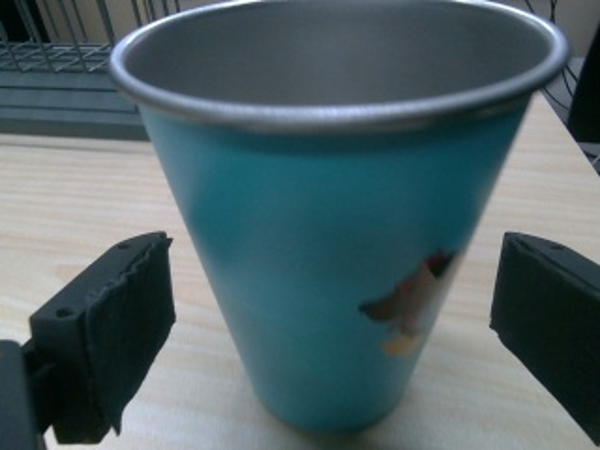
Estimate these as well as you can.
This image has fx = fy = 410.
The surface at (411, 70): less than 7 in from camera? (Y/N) Y
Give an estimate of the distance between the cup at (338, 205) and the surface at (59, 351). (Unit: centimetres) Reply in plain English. A straight line from the cup at (338, 205) to the surface at (59, 351) would be 4.9 cm long.
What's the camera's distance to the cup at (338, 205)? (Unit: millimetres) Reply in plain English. Along the camera's viewing axis, the cup at (338, 205) is 67 mm out.
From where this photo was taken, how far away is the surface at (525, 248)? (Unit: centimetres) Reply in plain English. The estimated depth of the surface at (525, 248) from the camera is 8.5 cm.
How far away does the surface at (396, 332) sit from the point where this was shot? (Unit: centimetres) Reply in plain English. In this image, the depth of the surface at (396, 332) is roughly 9.7 cm.
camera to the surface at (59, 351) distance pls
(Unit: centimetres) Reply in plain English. The camera is separated from the surface at (59, 351) by 6.2 cm.
